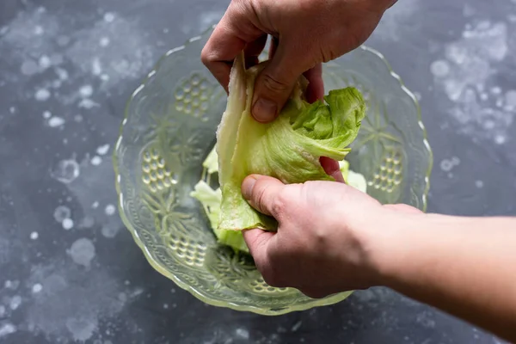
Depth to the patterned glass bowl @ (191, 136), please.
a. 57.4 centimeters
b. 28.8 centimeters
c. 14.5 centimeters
a

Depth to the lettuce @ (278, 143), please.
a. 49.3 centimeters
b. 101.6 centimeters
a

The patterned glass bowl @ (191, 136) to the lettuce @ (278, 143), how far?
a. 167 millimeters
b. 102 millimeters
b

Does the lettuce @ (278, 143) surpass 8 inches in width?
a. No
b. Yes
a

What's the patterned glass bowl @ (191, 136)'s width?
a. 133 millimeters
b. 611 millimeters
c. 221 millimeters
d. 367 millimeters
c

